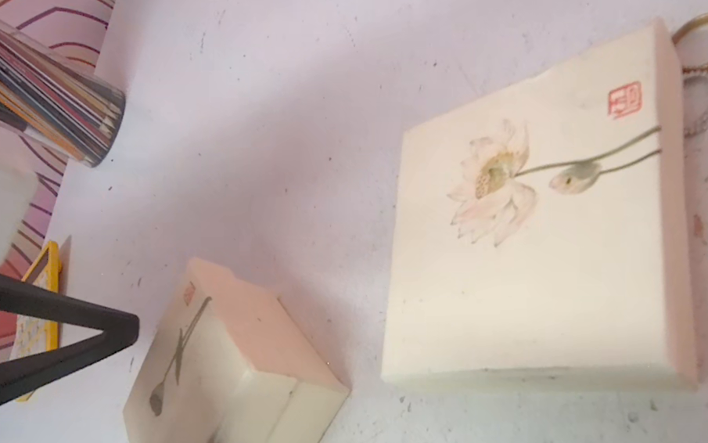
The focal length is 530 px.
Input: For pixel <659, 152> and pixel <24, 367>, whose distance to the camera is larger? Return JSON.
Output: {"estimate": "pixel <24, 367>"}
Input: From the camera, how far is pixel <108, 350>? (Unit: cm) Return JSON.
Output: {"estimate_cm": 26.1}
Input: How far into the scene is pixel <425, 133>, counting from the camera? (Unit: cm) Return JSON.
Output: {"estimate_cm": 20.3}
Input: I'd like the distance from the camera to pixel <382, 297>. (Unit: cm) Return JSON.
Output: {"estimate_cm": 23.6}
